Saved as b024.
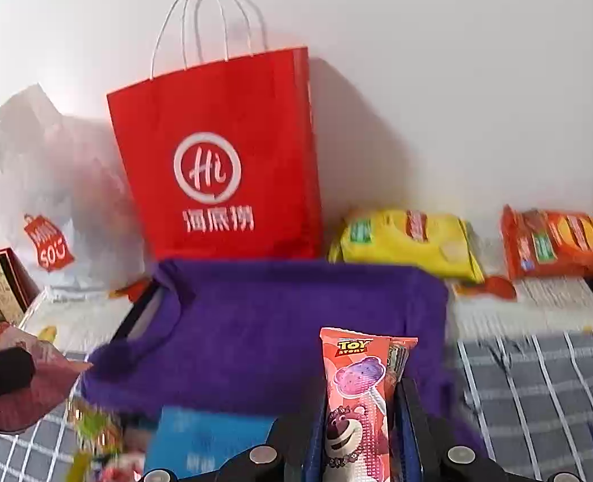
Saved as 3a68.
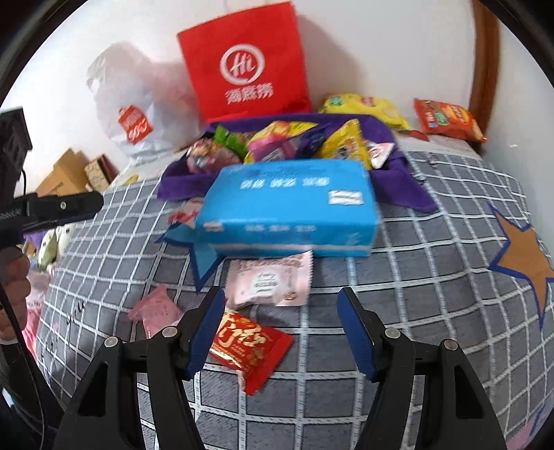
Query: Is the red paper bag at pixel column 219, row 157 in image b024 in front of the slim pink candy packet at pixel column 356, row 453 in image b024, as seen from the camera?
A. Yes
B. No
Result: B.
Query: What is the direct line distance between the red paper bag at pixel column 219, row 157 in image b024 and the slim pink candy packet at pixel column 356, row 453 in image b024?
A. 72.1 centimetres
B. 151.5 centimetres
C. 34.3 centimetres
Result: C.
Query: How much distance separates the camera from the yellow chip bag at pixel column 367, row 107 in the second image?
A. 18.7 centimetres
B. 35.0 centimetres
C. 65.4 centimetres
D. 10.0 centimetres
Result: B.
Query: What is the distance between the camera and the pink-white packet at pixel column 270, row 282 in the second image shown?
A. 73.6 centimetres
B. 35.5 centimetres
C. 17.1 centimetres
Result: C.
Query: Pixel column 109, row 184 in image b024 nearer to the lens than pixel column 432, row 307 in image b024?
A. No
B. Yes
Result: A.
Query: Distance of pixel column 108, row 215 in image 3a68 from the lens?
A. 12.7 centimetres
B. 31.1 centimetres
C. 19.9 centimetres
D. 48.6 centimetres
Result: B.
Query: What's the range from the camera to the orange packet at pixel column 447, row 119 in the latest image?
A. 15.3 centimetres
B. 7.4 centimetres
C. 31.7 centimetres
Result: C.
